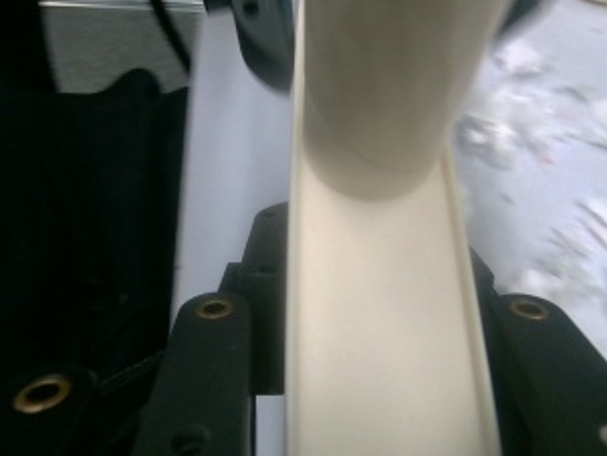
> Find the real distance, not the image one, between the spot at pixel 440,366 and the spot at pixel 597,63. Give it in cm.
~27.5 cm
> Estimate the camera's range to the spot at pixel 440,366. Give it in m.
~0.067 m
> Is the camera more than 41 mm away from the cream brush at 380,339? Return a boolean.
true
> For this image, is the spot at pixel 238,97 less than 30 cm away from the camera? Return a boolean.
true
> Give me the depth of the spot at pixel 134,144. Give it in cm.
~25.7 cm
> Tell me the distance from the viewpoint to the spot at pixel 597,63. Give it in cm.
~25.9 cm
